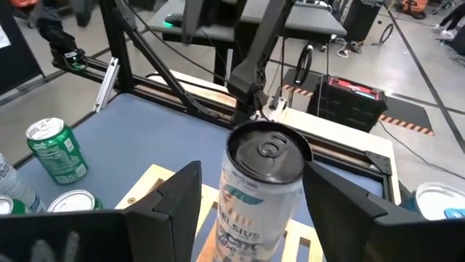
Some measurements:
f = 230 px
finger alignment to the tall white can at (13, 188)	33 cm to the left / 14 cm down
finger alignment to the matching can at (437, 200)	12 cm to the right / 4 cm down
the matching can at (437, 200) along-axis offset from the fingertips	3 cm
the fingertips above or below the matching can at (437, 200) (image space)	above
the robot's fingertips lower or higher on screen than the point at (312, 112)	lower
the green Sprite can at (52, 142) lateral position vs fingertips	32 cm to the left
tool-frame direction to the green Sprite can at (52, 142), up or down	down
